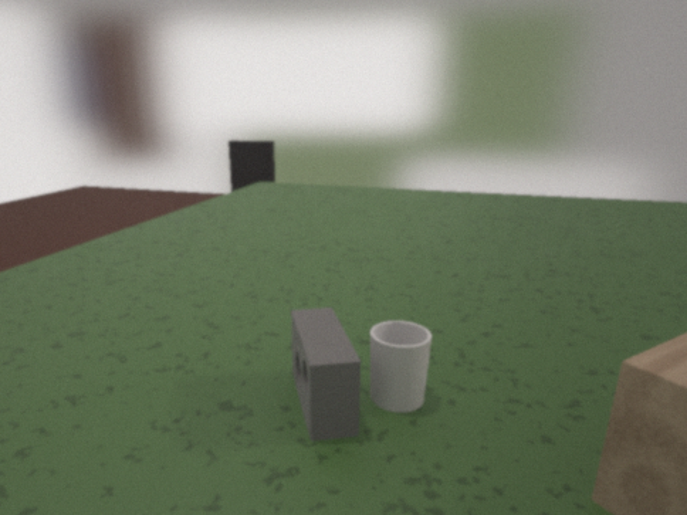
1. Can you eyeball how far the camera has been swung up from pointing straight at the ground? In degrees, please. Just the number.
73
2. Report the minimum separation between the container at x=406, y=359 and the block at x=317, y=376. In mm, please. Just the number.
16
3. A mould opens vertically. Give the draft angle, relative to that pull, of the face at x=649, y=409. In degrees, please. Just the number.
0
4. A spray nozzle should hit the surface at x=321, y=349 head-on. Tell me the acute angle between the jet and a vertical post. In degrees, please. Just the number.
0
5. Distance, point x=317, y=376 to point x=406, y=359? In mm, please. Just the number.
57
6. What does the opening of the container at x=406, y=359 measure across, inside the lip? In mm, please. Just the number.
32
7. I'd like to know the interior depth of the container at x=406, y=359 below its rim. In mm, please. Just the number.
35
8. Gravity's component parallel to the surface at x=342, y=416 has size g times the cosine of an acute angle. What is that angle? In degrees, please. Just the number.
0
